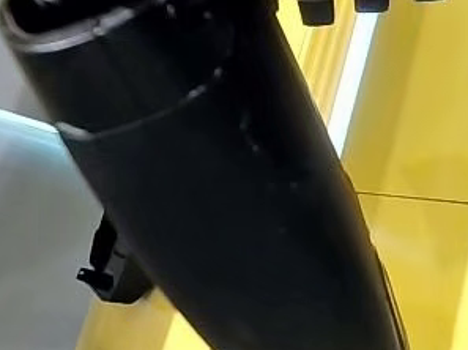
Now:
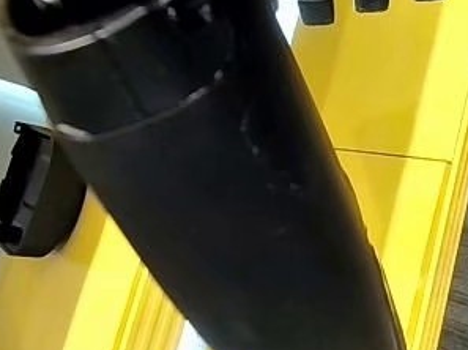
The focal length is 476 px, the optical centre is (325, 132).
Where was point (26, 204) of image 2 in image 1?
[116, 253]
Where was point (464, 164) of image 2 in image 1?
out of view
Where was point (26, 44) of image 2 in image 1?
on the gripper
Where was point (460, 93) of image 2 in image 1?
out of view
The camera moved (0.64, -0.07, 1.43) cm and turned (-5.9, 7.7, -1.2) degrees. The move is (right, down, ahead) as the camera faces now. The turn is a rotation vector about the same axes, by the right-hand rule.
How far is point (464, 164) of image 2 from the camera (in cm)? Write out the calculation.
Match in image 1: out of view, so can't triangulate
Estimated depth ≈ 60.0 cm
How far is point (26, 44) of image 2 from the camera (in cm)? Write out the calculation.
Match in image 1: it moves with the camera, so can't triangulate
Estimated depth ≈ 4.9 cm
